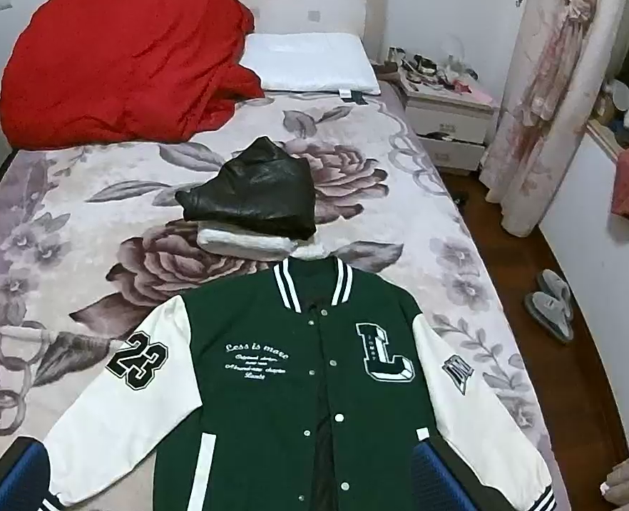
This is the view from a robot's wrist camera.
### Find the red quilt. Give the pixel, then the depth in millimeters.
x=124, y=70, 1156 mm

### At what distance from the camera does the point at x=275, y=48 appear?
Approximately 1541 mm

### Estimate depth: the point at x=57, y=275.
Approximately 848 mm

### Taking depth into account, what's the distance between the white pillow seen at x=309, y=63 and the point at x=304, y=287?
Approximately 1013 mm

